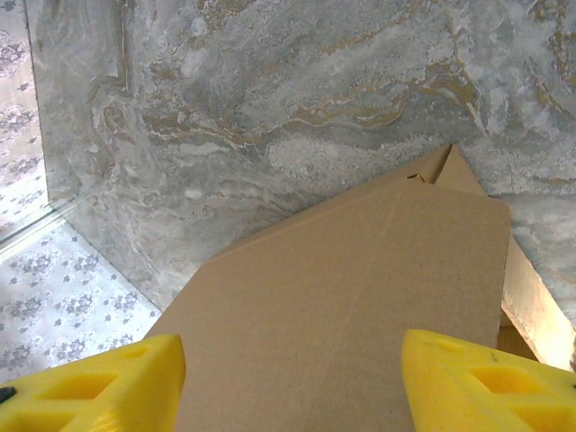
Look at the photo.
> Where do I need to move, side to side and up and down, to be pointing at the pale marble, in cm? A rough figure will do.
Left by 8cm, up by 1cm.
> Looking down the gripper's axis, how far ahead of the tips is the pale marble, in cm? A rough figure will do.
~26cm.
